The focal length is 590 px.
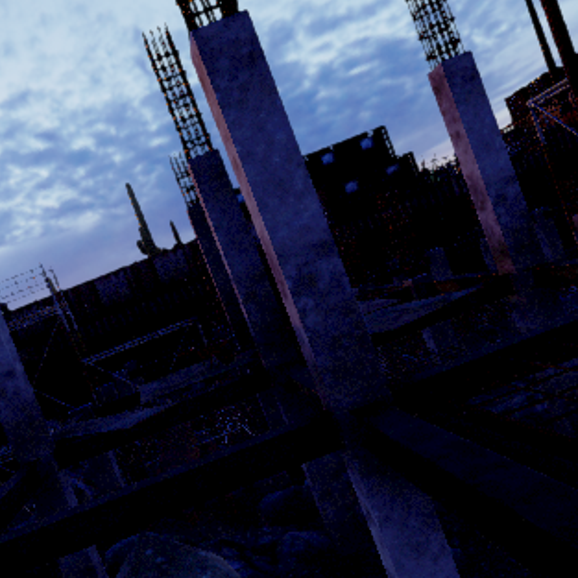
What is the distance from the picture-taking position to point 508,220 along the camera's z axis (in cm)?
1199

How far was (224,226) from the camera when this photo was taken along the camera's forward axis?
36.2ft

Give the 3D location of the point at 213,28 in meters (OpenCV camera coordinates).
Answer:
(-0.79, -2.59, 6.08)

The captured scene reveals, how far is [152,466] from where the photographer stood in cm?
2478

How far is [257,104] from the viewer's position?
6133mm

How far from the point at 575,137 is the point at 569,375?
64.2ft

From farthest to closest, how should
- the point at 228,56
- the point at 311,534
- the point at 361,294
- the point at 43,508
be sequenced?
the point at 361,294 > the point at 311,534 > the point at 43,508 > the point at 228,56

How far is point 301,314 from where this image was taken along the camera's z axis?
241 inches

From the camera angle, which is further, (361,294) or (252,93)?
(361,294)

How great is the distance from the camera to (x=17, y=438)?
33.4 ft

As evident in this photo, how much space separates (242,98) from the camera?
611 cm

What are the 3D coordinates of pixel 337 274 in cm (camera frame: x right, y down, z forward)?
(45, -14, 621)

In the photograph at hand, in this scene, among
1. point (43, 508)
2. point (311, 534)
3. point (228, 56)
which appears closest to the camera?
point (228, 56)

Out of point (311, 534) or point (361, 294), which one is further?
point (361, 294)

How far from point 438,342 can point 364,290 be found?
17.3ft

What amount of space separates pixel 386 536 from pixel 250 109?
15.1 ft

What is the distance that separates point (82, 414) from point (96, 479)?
187 cm

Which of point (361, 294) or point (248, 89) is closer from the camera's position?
point (248, 89)

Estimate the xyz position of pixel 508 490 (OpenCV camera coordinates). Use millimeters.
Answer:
(1185, 1119, 3420)

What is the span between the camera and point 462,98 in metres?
11.9

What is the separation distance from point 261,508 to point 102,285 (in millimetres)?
24374

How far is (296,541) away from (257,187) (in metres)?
9.00

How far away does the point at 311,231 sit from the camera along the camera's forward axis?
20.3ft
